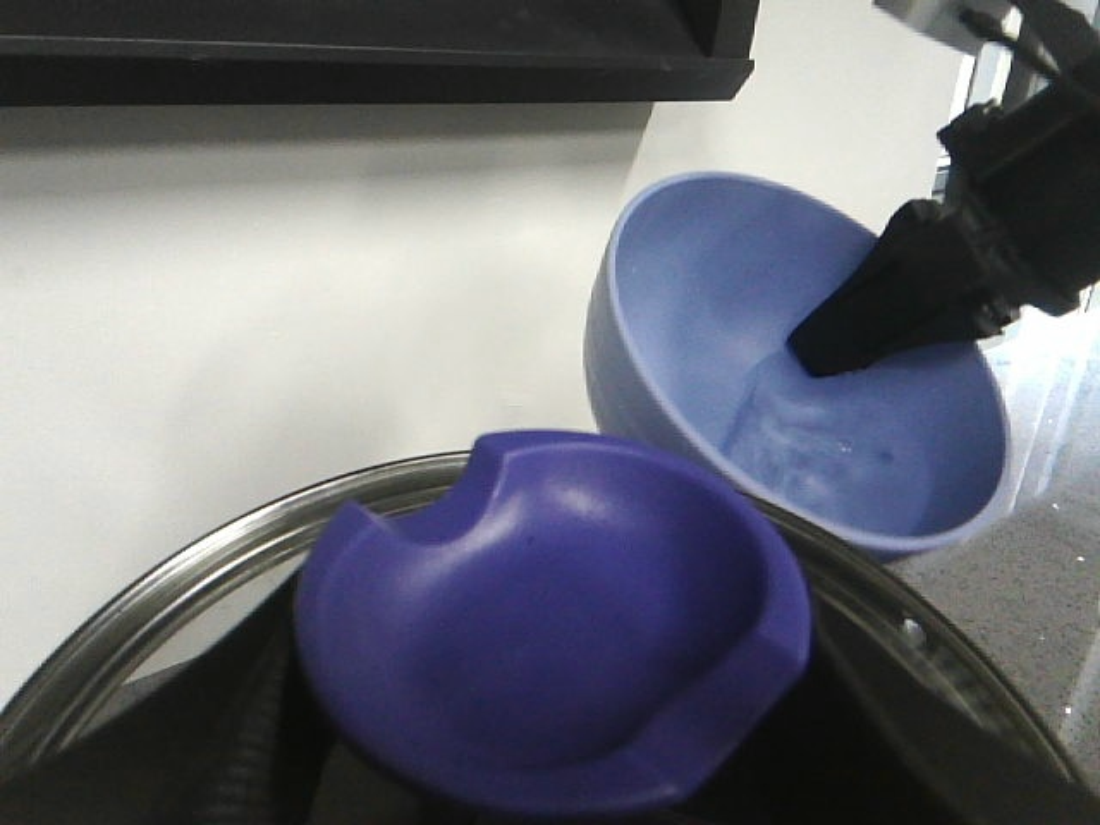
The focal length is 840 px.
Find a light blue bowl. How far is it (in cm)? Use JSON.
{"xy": [887, 454], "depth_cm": 31.7}
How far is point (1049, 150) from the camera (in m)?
0.271
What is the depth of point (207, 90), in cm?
33.0
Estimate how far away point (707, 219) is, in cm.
32.4
